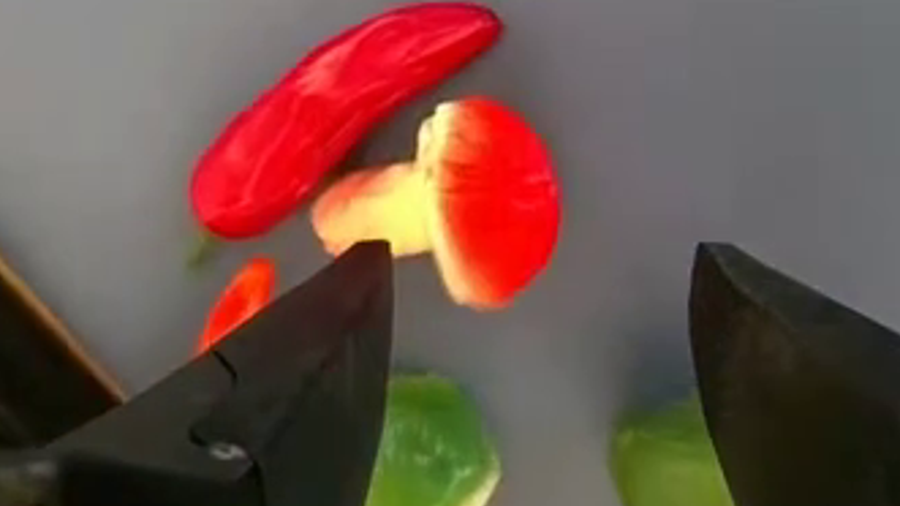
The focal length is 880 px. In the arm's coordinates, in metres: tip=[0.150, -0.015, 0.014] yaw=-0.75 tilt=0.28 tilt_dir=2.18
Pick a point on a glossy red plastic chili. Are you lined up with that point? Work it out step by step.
Glossy red plastic chili: at (338, 115)
Where the gripper would land: (541, 226)
Error right in the picture ≈ -0.033 m
Error up in the picture ≈ 0.013 m
Picture right, in the arm's axes = (cos(yaw), sin(yaw)) = (cos(-0.75), sin(-0.75)) = (0.732, -0.682)
Picture up, in the arm's axes = (-sin(yaw), cos(yaw)) = (0.682, 0.732)
Move = error right × picture right + error up × picture up = -0.033 × (0.732, -0.682) + 0.013 × (0.682, 0.732) = (-0.015, 0.032) m
New position = tip + move = (0.150, -0.015) + (-0.015, 0.032) = (0.135, 0.017) m
Distance to move = √((-0.015)² + 0.032²) = 0.035 m
Lined up (within 0.02 m)? 0.035 ≥ 0.02, so no
